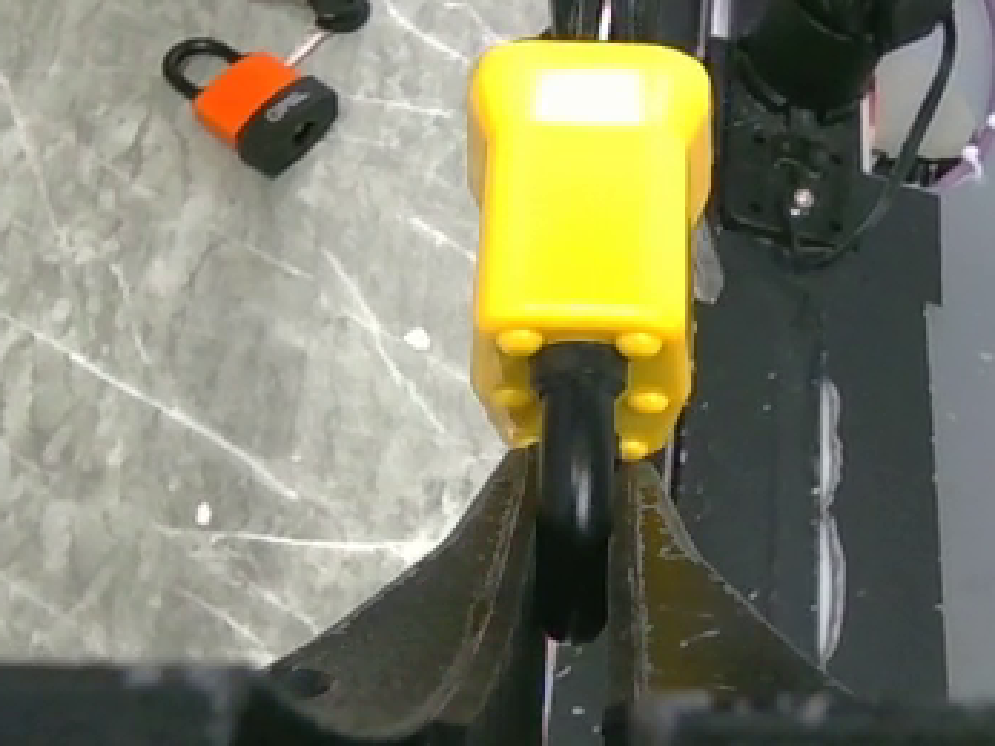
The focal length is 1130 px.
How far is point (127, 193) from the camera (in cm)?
45.0
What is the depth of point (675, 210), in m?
0.121
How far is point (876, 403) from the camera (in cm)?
49.5
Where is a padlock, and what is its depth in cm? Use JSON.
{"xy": [273, 113], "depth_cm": 45.6}
